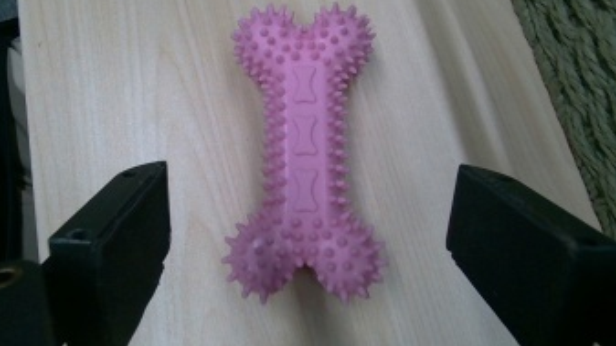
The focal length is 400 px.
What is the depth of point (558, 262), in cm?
6.6
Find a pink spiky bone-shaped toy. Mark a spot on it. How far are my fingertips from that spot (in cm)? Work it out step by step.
Where the fingertips would meet: at (301, 178), depth ≈ 11.2 cm
Pink spiky bone-shaped toy: at (304, 231), depth ≈ 14.1 cm
Ahead = object depth − fingertip depth = 14.1 − 11.2 = 2.9 cm
Right of the fingertips ≈ 0.3 cm
Down from the fingertips ≈ 2.0 cm
Straight-line distance = √(ahead² + right² + down²) = √(2.9² + 0.3² + 2.0²) = 3.5 cm
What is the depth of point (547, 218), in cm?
7.1
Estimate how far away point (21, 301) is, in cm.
5.7
